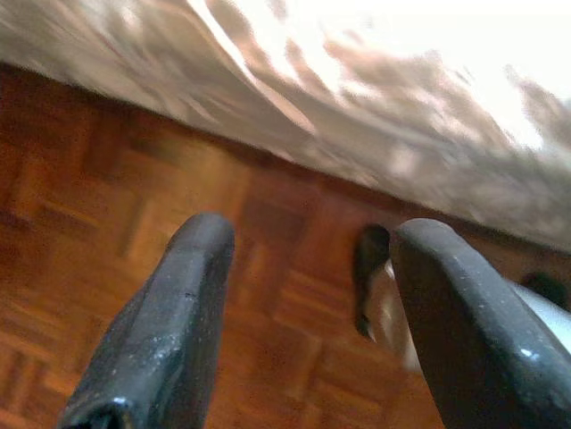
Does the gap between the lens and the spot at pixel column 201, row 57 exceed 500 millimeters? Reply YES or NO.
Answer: NO.
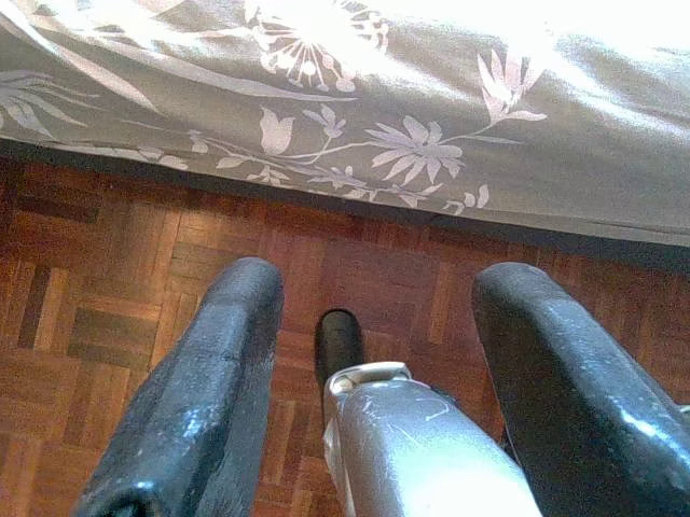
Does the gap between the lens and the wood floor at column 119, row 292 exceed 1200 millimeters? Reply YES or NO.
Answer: NO.
